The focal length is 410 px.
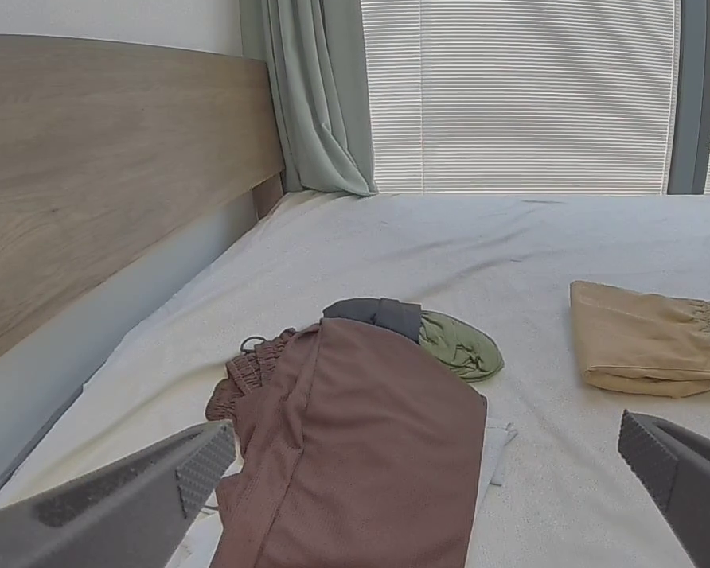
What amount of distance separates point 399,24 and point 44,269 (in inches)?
51.55

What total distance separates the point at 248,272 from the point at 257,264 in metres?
0.042

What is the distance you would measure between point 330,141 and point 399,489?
117.0cm

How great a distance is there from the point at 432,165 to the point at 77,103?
3.877 feet

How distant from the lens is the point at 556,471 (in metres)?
0.393

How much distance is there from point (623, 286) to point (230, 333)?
720 mm

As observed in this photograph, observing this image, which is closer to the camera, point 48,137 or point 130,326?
point 48,137

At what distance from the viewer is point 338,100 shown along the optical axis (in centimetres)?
129.8

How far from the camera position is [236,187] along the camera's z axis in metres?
1.114

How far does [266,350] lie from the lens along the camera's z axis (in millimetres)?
554

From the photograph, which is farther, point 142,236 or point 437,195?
point 437,195

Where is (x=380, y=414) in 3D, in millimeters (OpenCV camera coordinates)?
(24, 138, 432)

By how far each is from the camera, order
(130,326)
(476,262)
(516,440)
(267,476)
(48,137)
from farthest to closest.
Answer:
(476,262), (130,326), (48,137), (516,440), (267,476)

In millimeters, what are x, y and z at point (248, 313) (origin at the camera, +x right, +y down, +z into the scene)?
(-181, 53, 709)

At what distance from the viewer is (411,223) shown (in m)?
1.114

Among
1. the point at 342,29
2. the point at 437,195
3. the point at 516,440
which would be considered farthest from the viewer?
the point at 437,195

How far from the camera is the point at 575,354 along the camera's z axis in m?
0.552

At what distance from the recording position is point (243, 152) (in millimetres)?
1156

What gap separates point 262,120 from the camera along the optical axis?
1.268 metres

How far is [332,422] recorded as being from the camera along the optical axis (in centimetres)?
42.3

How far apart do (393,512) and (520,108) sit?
1.419 m

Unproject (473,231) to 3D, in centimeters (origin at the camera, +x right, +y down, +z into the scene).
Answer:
(31.1, -13.6, 104.2)

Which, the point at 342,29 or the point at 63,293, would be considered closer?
the point at 63,293
